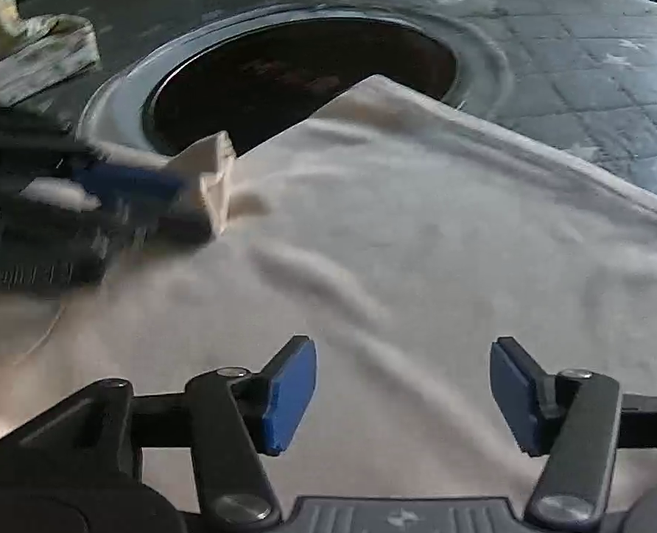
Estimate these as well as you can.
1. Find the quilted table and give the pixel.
(623,59)
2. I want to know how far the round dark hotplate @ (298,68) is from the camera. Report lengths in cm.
39.3
